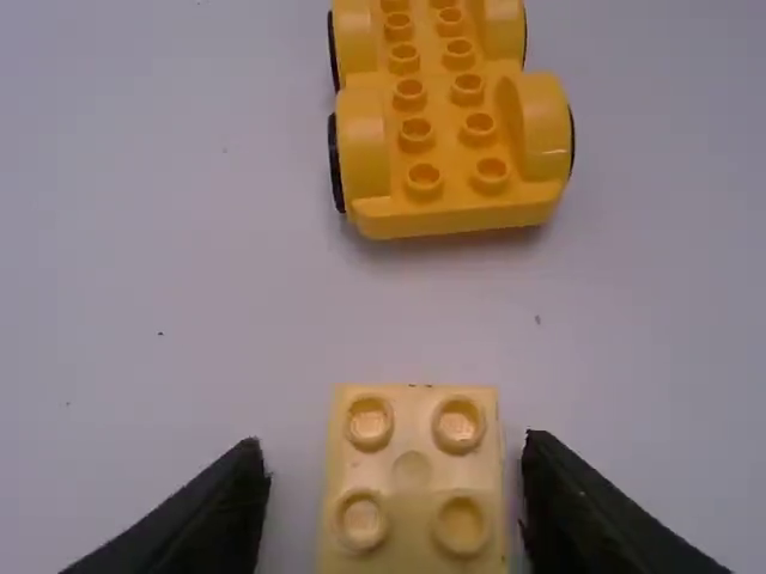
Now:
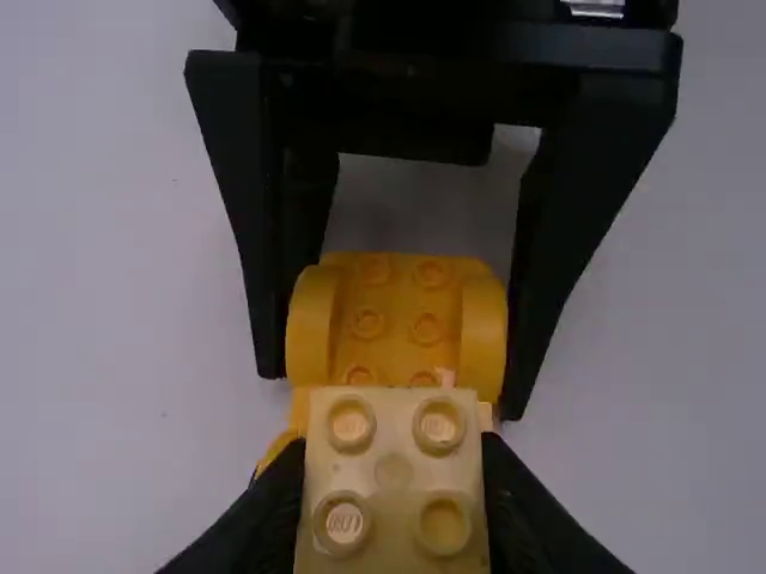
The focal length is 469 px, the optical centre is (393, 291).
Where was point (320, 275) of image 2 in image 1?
moved
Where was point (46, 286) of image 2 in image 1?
[100, 83]
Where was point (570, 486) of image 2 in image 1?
[610, 153]
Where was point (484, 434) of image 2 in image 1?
on the gripper
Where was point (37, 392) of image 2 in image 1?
[109, 152]
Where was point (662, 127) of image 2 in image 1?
moved
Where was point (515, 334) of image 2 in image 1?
moved
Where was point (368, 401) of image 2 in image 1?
moved
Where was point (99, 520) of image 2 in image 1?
[189, 226]
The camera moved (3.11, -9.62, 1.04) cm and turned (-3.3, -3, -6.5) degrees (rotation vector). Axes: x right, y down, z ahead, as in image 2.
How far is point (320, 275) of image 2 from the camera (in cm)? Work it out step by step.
Same point in image 1: it moved, so can't triangulate
Depth by eye ≈ 12.3 cm
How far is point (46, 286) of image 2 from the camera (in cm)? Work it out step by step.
Same point in image 1: (100, 83)
Lens distortion: small
With the camera's turn undone = (100, 83) rotated by (3.3, 3, 6.5) degrees = (152, 26)
Parallax in y = 26 - 286 = -260 px
Pixels from centre = 26 - 291 = -265 px
Depth = (focal length · move down - pixels from centre · move ahead) / parallax = (469 · (-9.62) - (-265) · 1.04) / (-260) = (-4511.78 - (-275.6)) / (-260) = -4236.18 / (-260) = 16.3 cm
